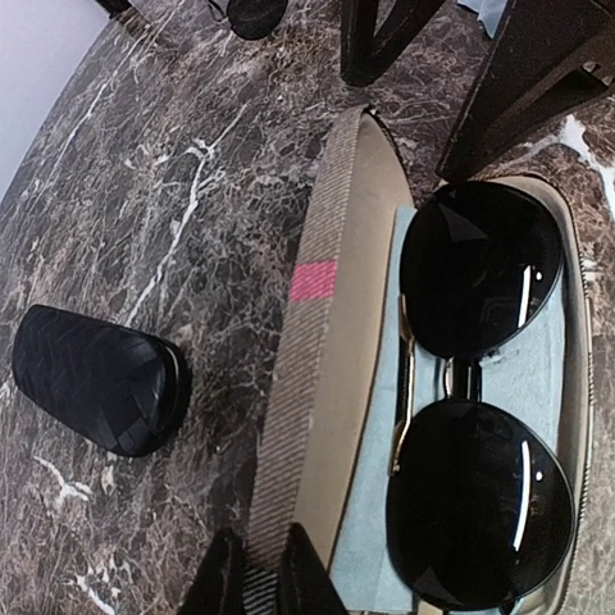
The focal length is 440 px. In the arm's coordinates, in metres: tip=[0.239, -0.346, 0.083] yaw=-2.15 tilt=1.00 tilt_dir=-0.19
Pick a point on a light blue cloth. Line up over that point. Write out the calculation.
Light blue cloth: at (524, 372)
Spot straight below the gripper: (358, 529)
Offset right in the image ≈ 0.067 m
Offset up in the image ≈ 0.040 m
Image right, in the arm's axes = (cos(yaw), sin(yaw)) = (cos(-2.15), sin(-2.15)) = (-0.547, -0.837)
Image up, in the arm's axes = (-sin(yaw), cos(yaw)) = (0.837, -0.547)
Move = offset right × image right + offset up × image up = 0.067 × (-0.547, -0.837) + 0.040 × (0.837, -0.547) = (-0.003, -0.078) m
Target = tip + move = (0.239, -0.346) + (-0.003, -0.078) = (0.236, -0.424) m
Distance to move = √((-0.003)² + (-0.078)²) = 0.078 m
Lined up to begin with (within 0.02 m)? 0.078 ≥ 0.02, so no
